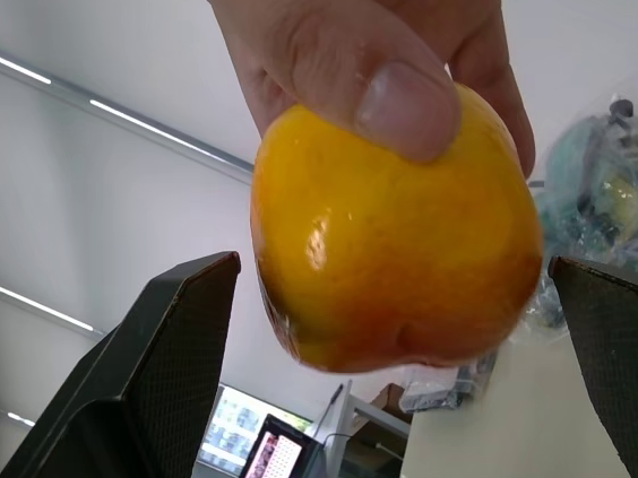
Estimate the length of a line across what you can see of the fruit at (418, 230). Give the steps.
Actual span ~ 5.7 cm
Opposite edges: (256, 251), (537, 215)
Apparent span = sqrt((537 - 256)**2 + (251 - 215)**2) = 283 px
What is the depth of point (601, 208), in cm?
44.0
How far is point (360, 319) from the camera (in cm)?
8.2
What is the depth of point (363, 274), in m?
0.08
